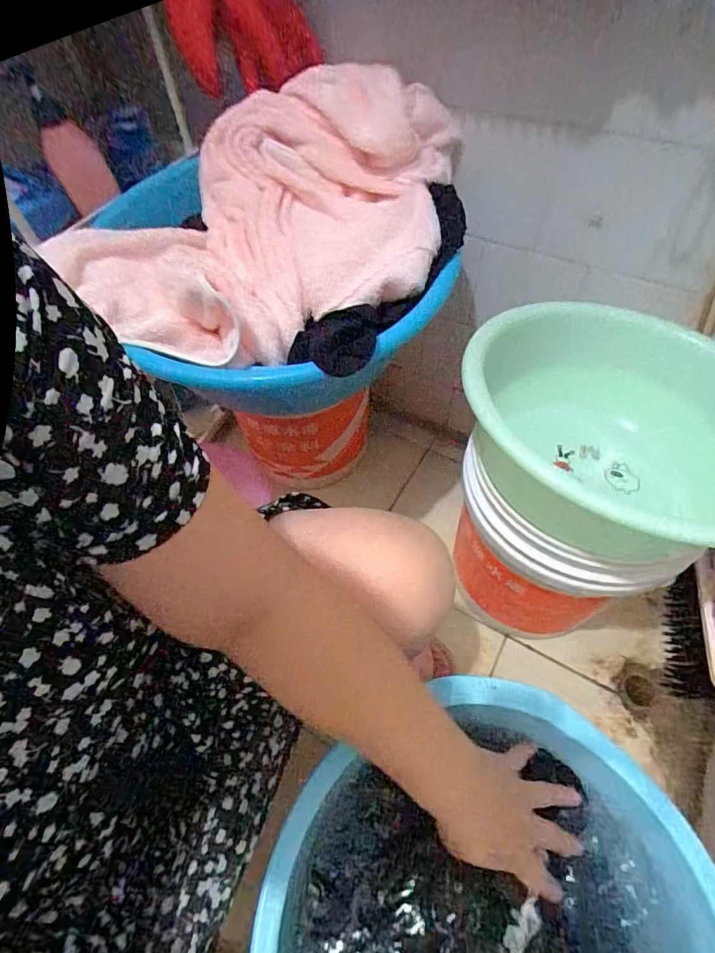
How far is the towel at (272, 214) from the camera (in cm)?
54.1
